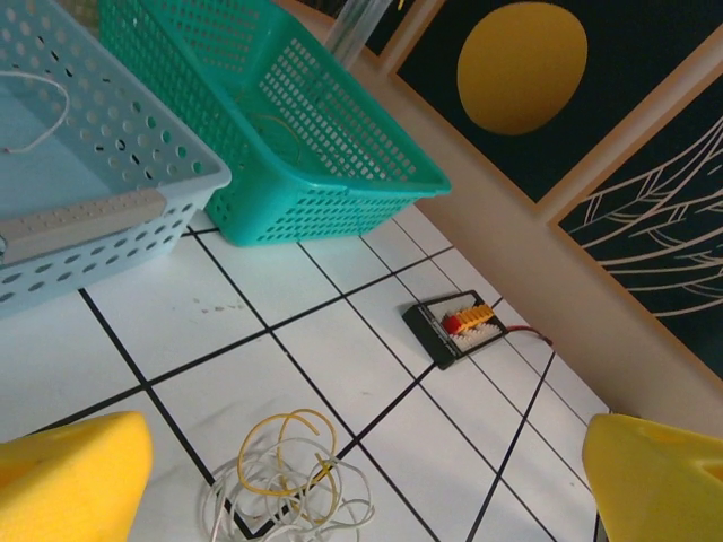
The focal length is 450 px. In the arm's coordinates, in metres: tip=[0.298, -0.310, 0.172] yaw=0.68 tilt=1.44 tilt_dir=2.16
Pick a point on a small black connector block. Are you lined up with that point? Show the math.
Small black connector block: pixel (453, 326)
Spot straight below the gripper: below the picture
Offset right in the picture ≈ 0.200 m
Offset up in the picture ≈ 0.277 m
Picture right, in the arm's axes = (cos(yaw), sin(yaw)) = (cos(0.68), sin(0.68)) = (0.778, 0.629)
Picture up, in the arm's axes = (-sin(yaw), cos(yaw)) = (-0.629, 0.778)
Move = offset right × picture right + offset up × picture up = 0.200 × (0.778, 0.629) + 0.277 × (-0.629, 0.778) = (-0.019, 0.341) m
Target = tip + move = (0.298, -0.310) + (-0.019, 0.341) = (0.279, 0.031) m
Length of the move = √((-0.019)² + 0.341²) = 0.342 m
Lined up (within 0.02 m)? 0.342 ≥ 0.02, so no
